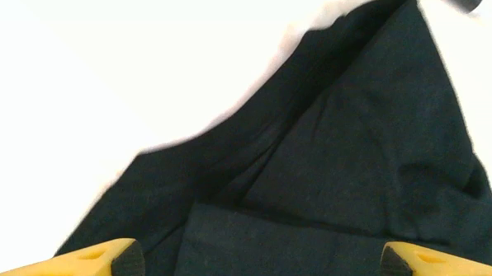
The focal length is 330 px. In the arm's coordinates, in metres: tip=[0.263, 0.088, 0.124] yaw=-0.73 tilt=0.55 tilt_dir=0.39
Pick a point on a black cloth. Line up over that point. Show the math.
Black cloth: at (262, 218)
Where the gripper would land: (218, 204)
Gap right in the picture ~ 0.026 m
Gap up in the picture ~ -0.009 m
Picture right, in the arm's axes = (cos(yaw), sin(yaw)) = (cos(-0.73), sin(-0.73)) = (0.745, -0.667)
Picture up, in the arm's axes = (-sin(yaw), cos(yaw)) = (0.667, 0.745)
Move = gap right * picture right + gap up * picture up = 0.026 * (0.745, -0.667) + (-0.009) * (0.667, 0.745) = (0.013, -0.024) m
Goal = tip + move = (0.263, 0.088) + (0.013, -0.024) = (0.276, 0.064) m
Distance to move = sqrt(0.013**2 + (-0.024)**2) = 0.027 m
Already lined up (within 0.02 m)? 0.027 >= 0.02, so no
